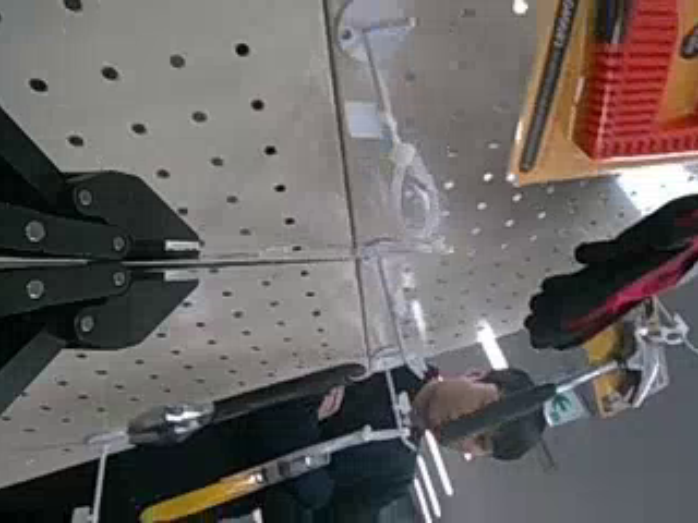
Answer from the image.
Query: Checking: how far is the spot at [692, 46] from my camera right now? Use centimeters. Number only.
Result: 17.6
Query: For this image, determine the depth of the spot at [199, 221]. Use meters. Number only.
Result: 0.294
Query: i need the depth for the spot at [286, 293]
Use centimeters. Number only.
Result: 37.1
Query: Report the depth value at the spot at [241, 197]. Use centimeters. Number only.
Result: 28.7
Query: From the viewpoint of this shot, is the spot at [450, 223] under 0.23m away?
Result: No.
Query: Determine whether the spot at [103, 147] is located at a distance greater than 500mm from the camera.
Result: No.
